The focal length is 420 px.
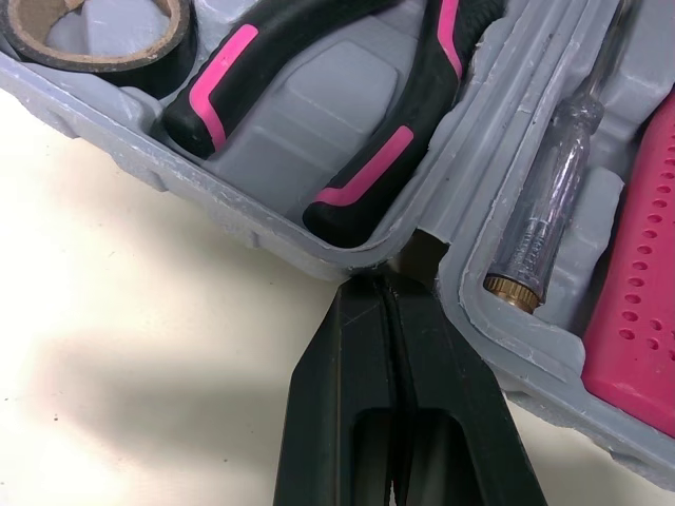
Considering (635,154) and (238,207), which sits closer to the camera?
(238,207)

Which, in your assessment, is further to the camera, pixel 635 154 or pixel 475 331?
pixel 635 154

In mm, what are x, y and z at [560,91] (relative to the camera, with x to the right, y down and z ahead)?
(57, -41, 108)

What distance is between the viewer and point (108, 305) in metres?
0.094

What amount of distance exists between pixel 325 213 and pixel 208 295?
1.35 inches

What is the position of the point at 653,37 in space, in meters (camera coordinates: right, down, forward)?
(0.091, -0.062, 0.122)

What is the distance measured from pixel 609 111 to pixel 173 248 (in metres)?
0.122

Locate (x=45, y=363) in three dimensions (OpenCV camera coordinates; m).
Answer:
(-0.063, 0.025, 0.088)

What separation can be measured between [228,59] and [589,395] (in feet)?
0.344

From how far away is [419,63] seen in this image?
108 mm

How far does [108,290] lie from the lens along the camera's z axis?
95 millimetres

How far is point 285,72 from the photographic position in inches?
4.33

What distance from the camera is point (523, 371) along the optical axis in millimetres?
78

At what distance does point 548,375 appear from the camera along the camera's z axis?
0.257ft

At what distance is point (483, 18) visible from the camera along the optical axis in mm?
117

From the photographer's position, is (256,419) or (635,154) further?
(635,154)

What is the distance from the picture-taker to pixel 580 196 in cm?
10.4

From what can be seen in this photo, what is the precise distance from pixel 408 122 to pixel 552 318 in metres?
0.056

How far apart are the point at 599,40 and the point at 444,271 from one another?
0.091m

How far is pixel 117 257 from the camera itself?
9.8 cm
